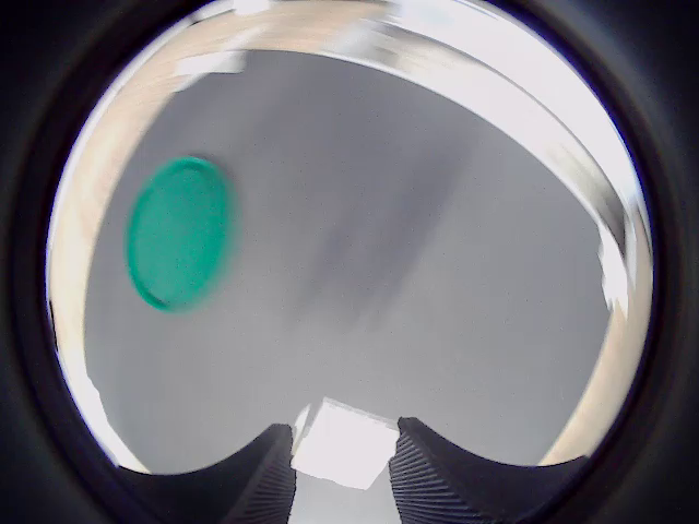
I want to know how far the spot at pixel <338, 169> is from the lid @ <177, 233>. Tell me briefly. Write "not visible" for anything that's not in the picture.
Close to 9.2 cm.
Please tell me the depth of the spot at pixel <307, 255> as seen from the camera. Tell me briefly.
Looks like 13.9 cm.
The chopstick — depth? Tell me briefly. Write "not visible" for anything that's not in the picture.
not visible
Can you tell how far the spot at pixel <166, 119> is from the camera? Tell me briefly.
The spot at pixel <166, 119> sits about 15.0 cm away.
